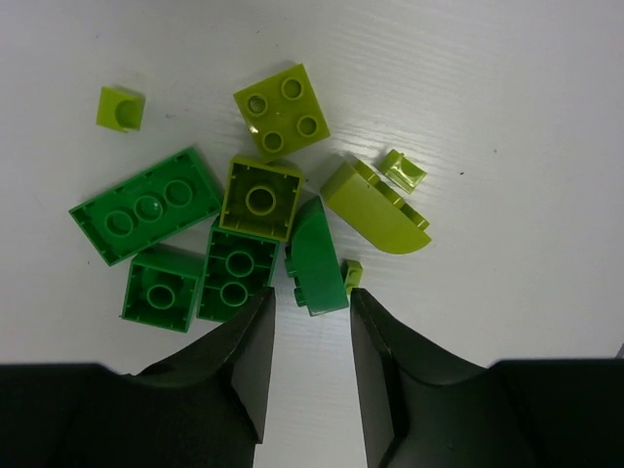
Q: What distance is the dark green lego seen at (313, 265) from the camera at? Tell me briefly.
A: The dark green lego seen at (313, 265) appears at a camera distance of 6.8 in.
